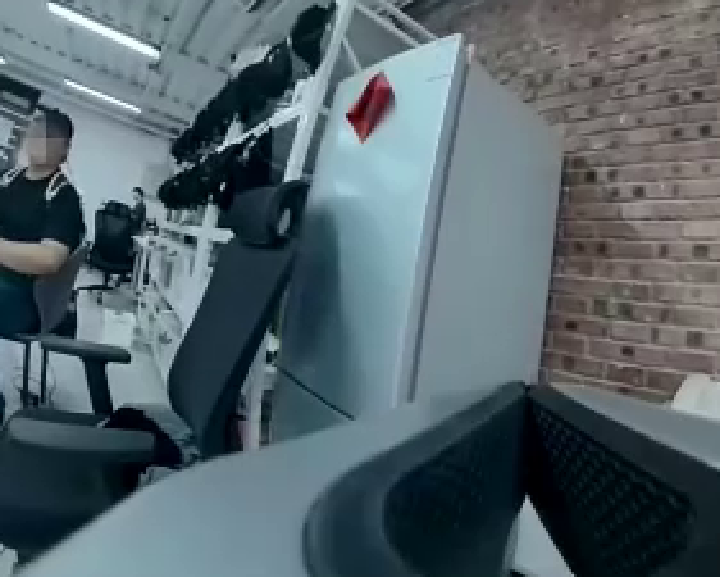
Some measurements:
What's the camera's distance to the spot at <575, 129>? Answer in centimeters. Maybe 103 centimeters.
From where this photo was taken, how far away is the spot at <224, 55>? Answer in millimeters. Depth: 3661 millimeters.
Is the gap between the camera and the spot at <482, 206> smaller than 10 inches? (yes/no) No.
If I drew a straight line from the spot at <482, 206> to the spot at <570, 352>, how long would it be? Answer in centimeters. Looks like 54 centimeters.
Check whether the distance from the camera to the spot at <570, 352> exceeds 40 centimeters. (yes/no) Yes.
